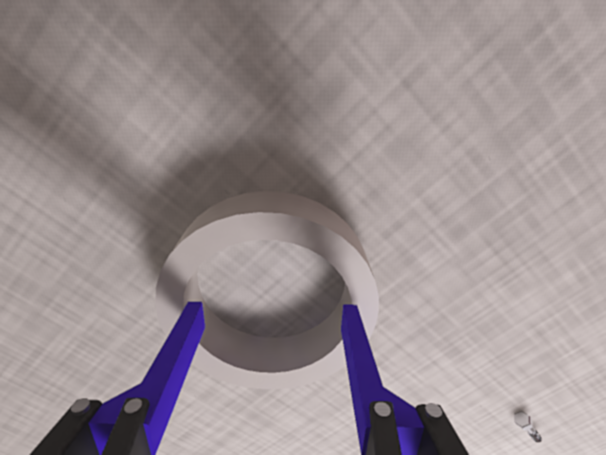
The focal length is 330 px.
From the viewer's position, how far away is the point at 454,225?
0.159 metres

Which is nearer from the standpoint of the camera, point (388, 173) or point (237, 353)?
point (388, 173)

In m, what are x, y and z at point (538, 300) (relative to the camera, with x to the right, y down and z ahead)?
(0.127, 0.039, 0.180)

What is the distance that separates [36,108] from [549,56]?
0.202m

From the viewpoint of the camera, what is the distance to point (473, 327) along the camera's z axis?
0.616ft

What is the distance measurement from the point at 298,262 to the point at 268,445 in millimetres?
152

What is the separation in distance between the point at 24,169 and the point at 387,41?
0.160 m

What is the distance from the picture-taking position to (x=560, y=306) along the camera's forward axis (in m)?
0.182

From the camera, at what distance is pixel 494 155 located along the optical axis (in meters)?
0.145

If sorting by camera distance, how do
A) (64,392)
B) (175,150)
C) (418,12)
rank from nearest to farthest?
(418,12) → (175,150) → (64,392)

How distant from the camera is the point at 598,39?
0.412 feet

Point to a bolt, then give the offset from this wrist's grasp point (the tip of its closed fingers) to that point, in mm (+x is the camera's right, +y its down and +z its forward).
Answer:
(526, 425), offset (157, 87, 64)

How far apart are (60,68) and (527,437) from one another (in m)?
0.343

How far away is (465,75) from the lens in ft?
0.427

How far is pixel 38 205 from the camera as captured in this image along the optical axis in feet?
0.495

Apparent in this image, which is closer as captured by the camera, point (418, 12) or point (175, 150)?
point (418, 12)

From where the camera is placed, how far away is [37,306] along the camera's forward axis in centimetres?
17.6

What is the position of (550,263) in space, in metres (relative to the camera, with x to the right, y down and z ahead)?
(0.127, 0.019, 0.170)
